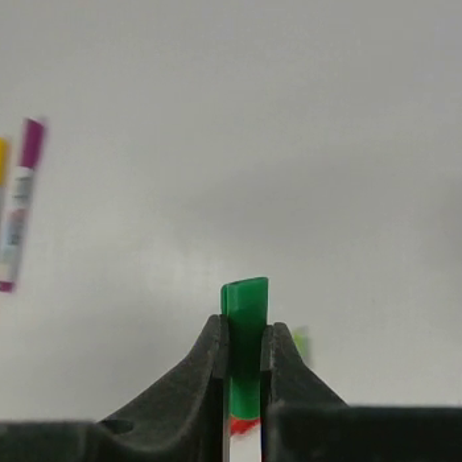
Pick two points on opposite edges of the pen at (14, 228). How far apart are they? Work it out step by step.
Real span ≈ 13.9 cm
Edge pixels: (3, 291), (35, 121)
Span in pixels = √((35 - 3)² + (291 - 121)²) = 173 px
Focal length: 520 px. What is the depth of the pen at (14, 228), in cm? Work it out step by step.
Distance = focal length × real span / span in pixels = 520 × 13.9 / 173 = 41.8 cm
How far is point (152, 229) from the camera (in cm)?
35.3
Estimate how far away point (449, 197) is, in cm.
27.6
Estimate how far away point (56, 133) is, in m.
0.41
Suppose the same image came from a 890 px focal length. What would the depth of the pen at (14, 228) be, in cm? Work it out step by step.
Distance = focal length × real span / span in pixels = 890 × 13.9 / 173 = 71.5 cm
